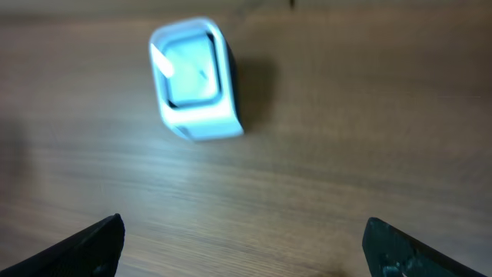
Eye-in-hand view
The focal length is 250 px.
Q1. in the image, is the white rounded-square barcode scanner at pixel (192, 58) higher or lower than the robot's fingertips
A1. higher

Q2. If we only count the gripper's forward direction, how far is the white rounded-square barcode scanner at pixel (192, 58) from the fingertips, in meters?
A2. 0.217 m

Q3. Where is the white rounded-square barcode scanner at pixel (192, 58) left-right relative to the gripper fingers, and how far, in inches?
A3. 2.3 in left

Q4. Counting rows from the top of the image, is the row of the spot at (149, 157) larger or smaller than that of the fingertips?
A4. smaller

